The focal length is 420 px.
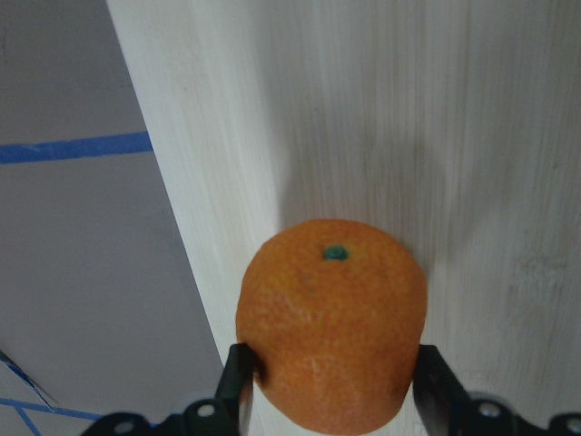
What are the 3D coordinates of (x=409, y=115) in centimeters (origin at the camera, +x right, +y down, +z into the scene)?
(4.0, -3.6, 14.4)

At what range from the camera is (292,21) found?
0.139 metres

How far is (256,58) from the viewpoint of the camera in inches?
5.84

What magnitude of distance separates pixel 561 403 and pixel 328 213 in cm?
14.2

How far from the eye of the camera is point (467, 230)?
16.1cm

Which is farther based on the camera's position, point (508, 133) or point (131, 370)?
point (131, 370)

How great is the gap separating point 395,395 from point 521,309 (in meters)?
0.076

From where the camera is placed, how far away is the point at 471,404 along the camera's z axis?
4.53 inches

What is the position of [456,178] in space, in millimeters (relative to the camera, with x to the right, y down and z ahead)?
(59, -15, 151)

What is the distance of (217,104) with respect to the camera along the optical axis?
6.37 inches

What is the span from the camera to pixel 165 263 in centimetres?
23.3

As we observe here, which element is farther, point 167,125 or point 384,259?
point 167,125

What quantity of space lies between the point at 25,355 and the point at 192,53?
302mm

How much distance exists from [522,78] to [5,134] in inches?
9.24

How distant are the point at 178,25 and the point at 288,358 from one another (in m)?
0.120

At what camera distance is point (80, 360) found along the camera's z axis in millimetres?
314

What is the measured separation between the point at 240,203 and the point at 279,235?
38 mm

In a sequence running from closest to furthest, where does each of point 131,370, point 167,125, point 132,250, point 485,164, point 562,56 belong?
point 562,56 < point 485,164 < point 167,125 < point 132,250 < point 131,370

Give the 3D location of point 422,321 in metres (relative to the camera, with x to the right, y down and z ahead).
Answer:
(0.044, 0.034, 0.142)

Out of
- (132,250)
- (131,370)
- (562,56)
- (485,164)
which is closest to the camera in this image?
(562,56)

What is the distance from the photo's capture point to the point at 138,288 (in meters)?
0.250

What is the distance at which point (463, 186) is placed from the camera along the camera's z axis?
0.152m
